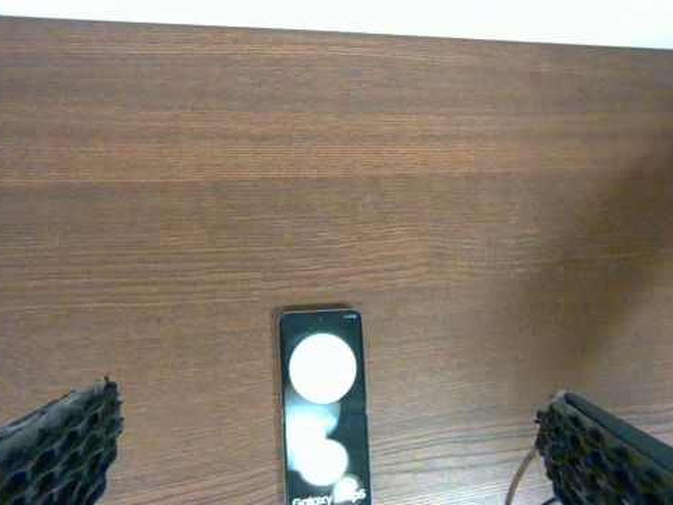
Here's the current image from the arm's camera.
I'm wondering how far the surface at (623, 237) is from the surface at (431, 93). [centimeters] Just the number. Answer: 25.2
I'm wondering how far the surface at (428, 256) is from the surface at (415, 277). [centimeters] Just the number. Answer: 2.4
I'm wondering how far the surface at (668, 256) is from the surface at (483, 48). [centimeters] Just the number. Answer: 29.7
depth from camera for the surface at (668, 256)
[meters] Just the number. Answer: 0.481
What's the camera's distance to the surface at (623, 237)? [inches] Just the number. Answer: 18.6
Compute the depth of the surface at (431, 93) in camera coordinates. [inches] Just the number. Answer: 17.8
